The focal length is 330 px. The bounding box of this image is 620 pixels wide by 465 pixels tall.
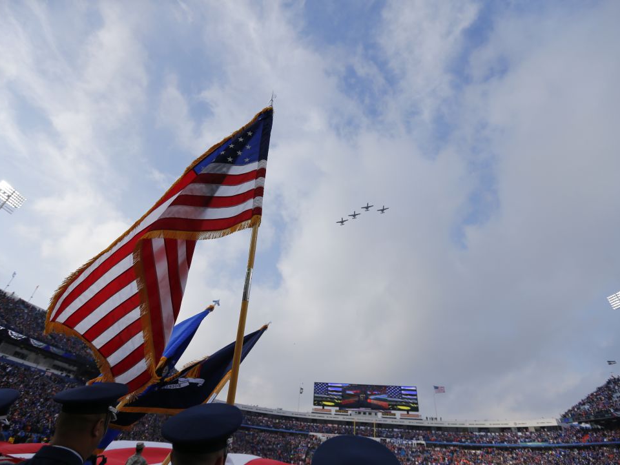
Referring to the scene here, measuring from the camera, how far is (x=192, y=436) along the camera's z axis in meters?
2.21

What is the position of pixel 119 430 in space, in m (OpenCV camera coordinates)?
(-3.46, 3.59, 5.86)

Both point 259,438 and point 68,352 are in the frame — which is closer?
point 68,352

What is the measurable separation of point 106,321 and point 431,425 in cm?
5051

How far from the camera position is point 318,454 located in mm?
2036

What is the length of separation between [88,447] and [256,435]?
1809 inches

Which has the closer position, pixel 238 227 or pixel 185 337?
pixel 238 227

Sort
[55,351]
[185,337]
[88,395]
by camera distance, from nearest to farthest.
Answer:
1. [88,395]
2. [185,337]
3. [55,351]

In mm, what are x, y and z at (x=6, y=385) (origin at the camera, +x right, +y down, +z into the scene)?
(-23067, 11609, 24317)

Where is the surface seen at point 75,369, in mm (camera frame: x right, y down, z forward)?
(-25917, 15067, 35607)

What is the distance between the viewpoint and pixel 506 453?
36.9 m

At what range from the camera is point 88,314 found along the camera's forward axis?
5675 millimetres

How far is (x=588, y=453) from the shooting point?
109 ft

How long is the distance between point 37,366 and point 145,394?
36430 mm

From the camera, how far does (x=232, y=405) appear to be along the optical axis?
3003 mm

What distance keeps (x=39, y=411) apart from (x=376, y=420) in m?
38.0

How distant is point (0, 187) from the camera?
35.9 m

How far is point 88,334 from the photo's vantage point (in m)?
5.63

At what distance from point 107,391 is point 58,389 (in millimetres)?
35638

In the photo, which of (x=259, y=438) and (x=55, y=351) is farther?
(x=259, y=438)

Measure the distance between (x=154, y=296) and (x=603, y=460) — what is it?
44.9m

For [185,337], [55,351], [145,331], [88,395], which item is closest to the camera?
[88,395]

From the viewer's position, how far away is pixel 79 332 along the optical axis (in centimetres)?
560
